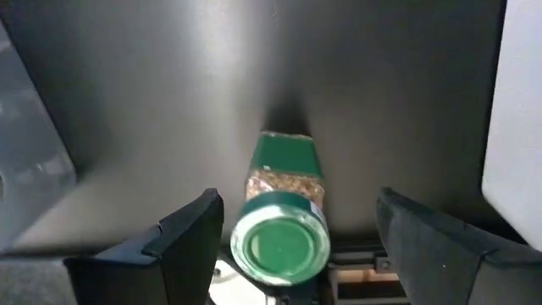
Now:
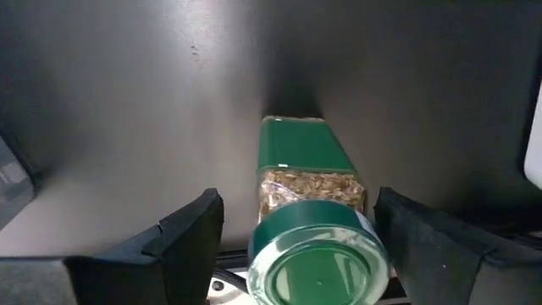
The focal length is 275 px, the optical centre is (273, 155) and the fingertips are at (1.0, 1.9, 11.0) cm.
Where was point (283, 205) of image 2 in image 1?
[261, 193]
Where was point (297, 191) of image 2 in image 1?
[273, 186]
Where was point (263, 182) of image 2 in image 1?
[250, 178]
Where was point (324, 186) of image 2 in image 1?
[294, 185]
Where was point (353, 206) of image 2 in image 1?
[313, 200]
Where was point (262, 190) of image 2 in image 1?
[249, 183]
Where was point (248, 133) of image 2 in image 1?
[248, 144]
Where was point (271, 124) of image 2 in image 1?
[265, 138]
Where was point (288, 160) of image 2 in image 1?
[271, 163]
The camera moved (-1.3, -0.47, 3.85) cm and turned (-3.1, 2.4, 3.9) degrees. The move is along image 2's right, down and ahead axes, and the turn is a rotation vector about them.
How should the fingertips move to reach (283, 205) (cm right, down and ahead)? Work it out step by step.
In image 1: (261, 193)
Lens distortion: small
Corrected for the turn = (261, 193) rotated by (3.1, -2.4, -3.9) degrees = (252, 179)
Disparity in x = 252 - 283 = -31 px
Pixels from centre = 252 - 273 = -21 px
Depth = (focal length × move right - pixels from centre × move ahead) / disparity = (275 × (-1.3) - (-21) × 3.85) / (-31) = (-357.5 - (-80.85)) / (-31) = -276.65 / (-31) = 8.9 cm
Right of the camera = (x - centre x) × depth / focal length = (283 - 273) × 8.9 / 275 = 0.3 cm
Down from the camera = (y - centre y) × depth / focal length = (205 - 155) × 8.9 / 275 = 1.6 cm
Offset = (right, down, depth) - fingertips = (0.3, 1.6, 8.9) - (1.0, 1.9, 11.0) = (-0.7, -0.3, -2.1) cm
Would closing now pinch that exact spot? yes
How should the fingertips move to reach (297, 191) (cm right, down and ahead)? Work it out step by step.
In image 1: (273, 186)
Lens distortion: small
Corrected for the turn = (273, 186) rotated by (3.1, -2.4, -3.9) degrees = (263, 171)
Disparity in x = 263 - 297 = -34 px
Pixels from centre = 263 - 273 = -10 px
Depth = (focal length × move right - pixels from centre × move ahead) / disparity = (275 × (-1.3) - (-10) × 3.85) / (-34) = (-357.5 - (-38.5)) / (-34) = -319 / (-34) = 9.4 cm
Right of the camera = (x - centre x) × depth / focal length = (297 - 273) × 9.4 / 275 = 0.8 cm
Down from the camera = (y - centre y) × depth / focal length = (191 - 155) × 9.4 / 275 = 1.2 cm
Offset = (right, down, depth) - fingertips = (0.8, 1.2, 9.4) - (1.0, 1.9, 11.0) = (-0.2, -0.7, -1.6) cm
Would closing now pinch that exact spot? maybe
